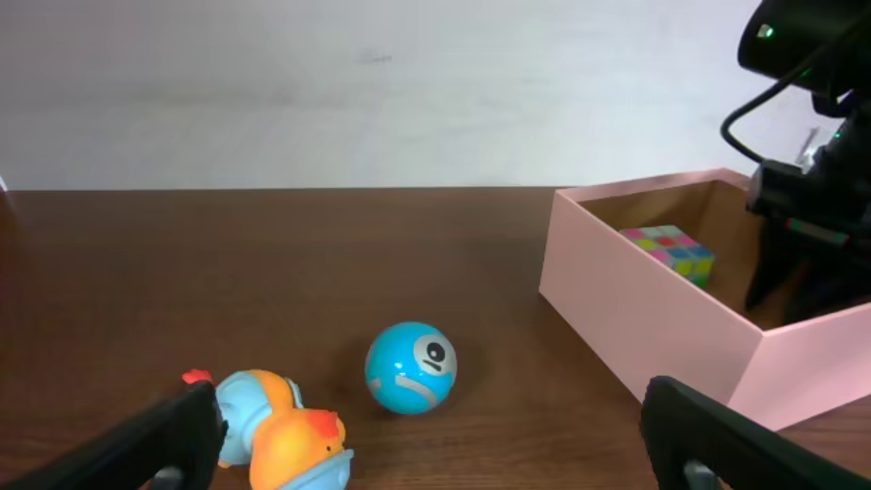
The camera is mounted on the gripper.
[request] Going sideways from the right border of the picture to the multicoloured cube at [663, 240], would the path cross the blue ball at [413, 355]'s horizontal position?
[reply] no
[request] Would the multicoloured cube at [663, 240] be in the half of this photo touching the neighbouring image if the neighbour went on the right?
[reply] yes
